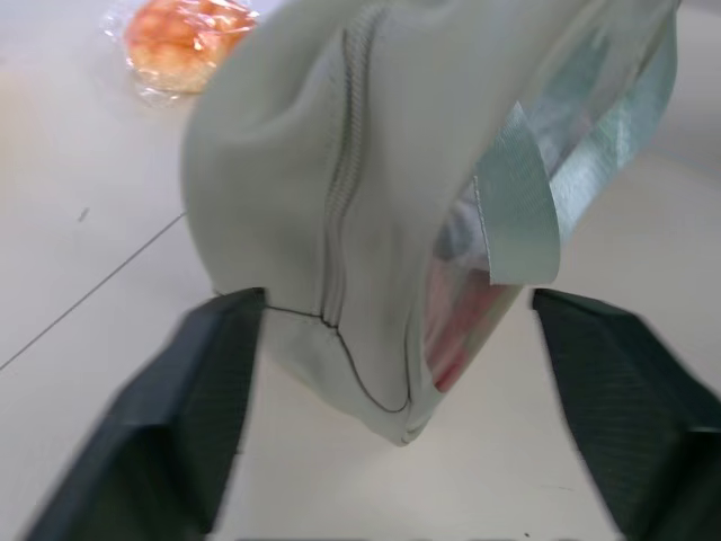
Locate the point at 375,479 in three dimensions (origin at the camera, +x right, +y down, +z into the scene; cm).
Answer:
(0.6, 8.6, 18.3)

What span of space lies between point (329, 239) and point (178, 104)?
26.2 cm

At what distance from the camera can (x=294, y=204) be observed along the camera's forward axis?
11.0cm

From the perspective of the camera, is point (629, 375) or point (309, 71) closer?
point (629, 375)

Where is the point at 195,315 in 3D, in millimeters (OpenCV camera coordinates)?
(-31, 8, 83)

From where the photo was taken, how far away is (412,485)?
0.182 m

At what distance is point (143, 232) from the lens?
260 millimetres

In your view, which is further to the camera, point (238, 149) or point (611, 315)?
point (238, 149)

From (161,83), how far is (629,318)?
33.3cm

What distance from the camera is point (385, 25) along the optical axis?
0.093 m

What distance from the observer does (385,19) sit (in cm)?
9.3

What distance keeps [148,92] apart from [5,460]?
9.76 inches

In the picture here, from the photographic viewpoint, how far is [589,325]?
80 millimetres

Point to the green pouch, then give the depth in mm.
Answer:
[338, 169], 102 mm

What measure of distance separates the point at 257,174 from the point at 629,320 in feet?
0.273

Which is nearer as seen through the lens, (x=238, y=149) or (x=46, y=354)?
(x=238, y=149)

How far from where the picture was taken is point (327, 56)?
9.6cm

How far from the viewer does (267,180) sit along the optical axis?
106mm
